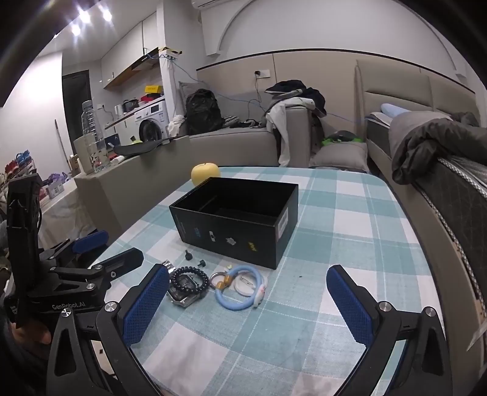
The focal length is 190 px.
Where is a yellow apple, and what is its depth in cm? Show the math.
Position in the image: (201, 172)
Edge pixels: (191, 178), (218, 167)
Size in the image = sqrt((218 - 191)^2 + (178 - 167)^2) = 29 px
True size ≈ 7.2 cm
Distance = focal length * true size / size in the image = 190 * 7.2 / 29 = 47.2 cm
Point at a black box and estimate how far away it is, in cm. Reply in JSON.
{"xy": [244, 230], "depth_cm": 22.9}
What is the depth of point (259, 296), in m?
0.20
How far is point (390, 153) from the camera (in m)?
0.88
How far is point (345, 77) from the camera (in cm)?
135.1
